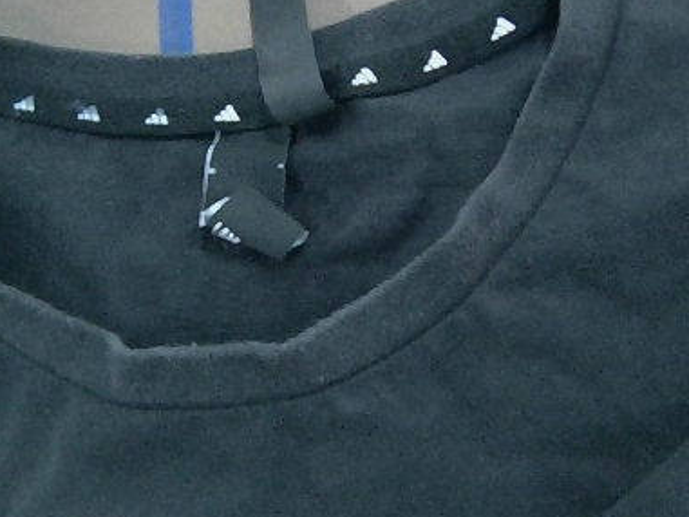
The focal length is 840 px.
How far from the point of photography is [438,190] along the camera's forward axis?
0.689ft

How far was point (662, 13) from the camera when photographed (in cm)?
20.0

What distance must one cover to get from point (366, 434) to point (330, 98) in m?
0.09

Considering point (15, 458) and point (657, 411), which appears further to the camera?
point (15, 458)

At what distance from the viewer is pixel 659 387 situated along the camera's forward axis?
0.622 feet

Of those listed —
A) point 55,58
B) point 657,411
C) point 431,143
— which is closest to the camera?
point 657,411

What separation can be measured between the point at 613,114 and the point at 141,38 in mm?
132

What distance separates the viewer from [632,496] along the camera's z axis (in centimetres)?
18.6

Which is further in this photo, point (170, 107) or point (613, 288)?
point (170, 107)

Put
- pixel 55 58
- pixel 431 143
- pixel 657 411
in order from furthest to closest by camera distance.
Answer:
pixel 55 58
pixel 431 143
pixel 657 411

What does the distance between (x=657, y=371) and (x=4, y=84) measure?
0.19 metres

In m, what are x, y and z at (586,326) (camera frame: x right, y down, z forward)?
(0.057, 0.016, 0.195)

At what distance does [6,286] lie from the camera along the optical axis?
21.9 centimetres

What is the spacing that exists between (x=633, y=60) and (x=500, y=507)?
111 millimetres

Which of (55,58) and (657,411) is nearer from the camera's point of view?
(657,411)

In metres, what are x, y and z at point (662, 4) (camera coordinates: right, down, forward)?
(0.078, -0.062, 0.200)

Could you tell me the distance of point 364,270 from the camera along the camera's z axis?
0.21m

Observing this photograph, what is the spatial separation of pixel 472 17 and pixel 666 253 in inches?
3.03

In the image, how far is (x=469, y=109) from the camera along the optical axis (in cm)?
21.1

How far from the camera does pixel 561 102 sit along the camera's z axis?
0.663ft

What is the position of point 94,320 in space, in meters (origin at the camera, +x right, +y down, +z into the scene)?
(-0.065, 0.016, 0.221)

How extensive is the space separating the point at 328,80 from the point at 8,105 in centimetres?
9.5

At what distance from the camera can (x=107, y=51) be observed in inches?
9.47
